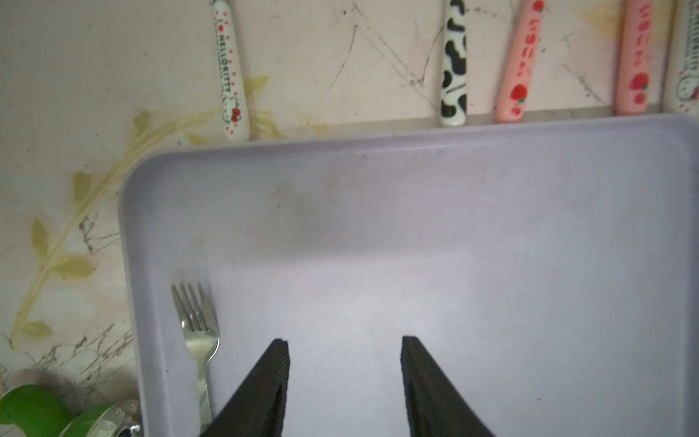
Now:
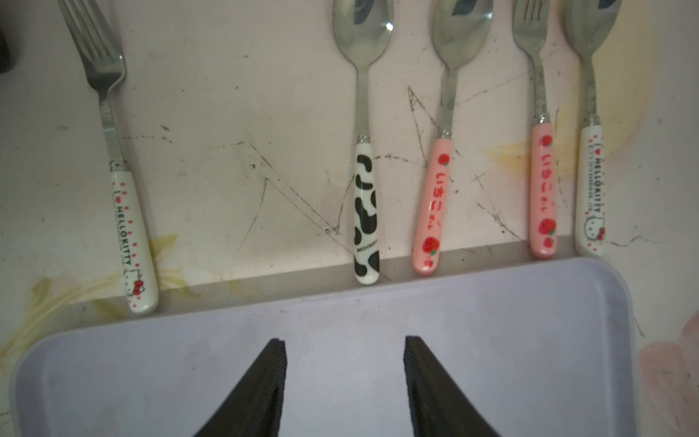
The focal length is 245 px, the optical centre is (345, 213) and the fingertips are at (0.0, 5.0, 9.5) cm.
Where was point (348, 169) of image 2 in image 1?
[436, 20]
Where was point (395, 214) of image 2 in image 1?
[480, 69]
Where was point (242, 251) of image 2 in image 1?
[328, 98]
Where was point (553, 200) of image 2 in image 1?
[648, 54]
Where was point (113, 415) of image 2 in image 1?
[203, 244]
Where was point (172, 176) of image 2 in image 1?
[266, 18]
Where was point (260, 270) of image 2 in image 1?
[345, 118]
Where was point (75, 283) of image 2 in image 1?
[172, 117]
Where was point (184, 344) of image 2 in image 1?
[271, 178]
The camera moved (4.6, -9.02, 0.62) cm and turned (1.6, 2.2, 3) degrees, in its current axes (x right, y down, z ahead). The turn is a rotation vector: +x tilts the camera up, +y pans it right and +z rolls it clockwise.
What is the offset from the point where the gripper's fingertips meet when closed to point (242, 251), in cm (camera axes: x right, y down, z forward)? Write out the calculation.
Same point in image 1: (328, 98)
Lens distortion: small
Without the rotation = (328, 98) rotated by (-1.6, -2.2, -3) degrees = (313, 107)
Shift in y = 107 - 251 = -144 px
Pixels from centre = 107 - 213 = -106 px
Depth = (focal length · move down - pixels from centre · move ahead) / shift = (245 · (-9.02) - (-106) · 0.62) / (-144) = (-2209.9 - (-65.72)) / (-144) = -2144.18 / (-144) = 14.9 cm
Right of the camera = (x - centre x) · depth / focal length = (242 - 345) · 14.9 / 245 = -6.3 cm
Down from the camera = (y - centre y) · depth / focal length = (251 - 213) · 14.9 / 245 = 2.3 cm
From the fingertips = (right, down, depth) - fingertips = (-6.3, 2.3, 14.9) - (0.0, 5.0, 9.5) = (-6.3, -2.7, 5.4) cm
If I closed now, would that point be between the fingertips? no
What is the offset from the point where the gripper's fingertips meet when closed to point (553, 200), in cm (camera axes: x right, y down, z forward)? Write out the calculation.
Same point in image 1: (648, 54)
Lens distortion: small
Without the rotation = (648, 54) rotated by (-1.6, -2.2, -3) degrees = (612, 56)
Shift in y = 56 - 200 = -144 px
Pixels from centre = 56 - 213 = -157 px
Depth = (focal length · move down - pixels from centre · move ahead) / shift = (245 · (-9.02) - (-157) · 0.62) / (-144) = (-2209.9 - (-97.34)) / (-144) = -2112.56 / (-144) = 14.7 cm
Right of the camera = (x - centre x) · depth / focal length = (553 - 345) · 14.7 / 245 = 12.5 cm
Down from the camera = (y - centre y) · depth / focal length = (200 - 213) · 14.7 / 245 = -0.8 cm
From the fingertips = (right, down, depth) - fingertips = (12.5, -0.8, 14.7) - (0.0, 5.0, 9.5) = (12.5, -5.8, 5.2) cm
If I closed now, would that point be between the fingertips? no
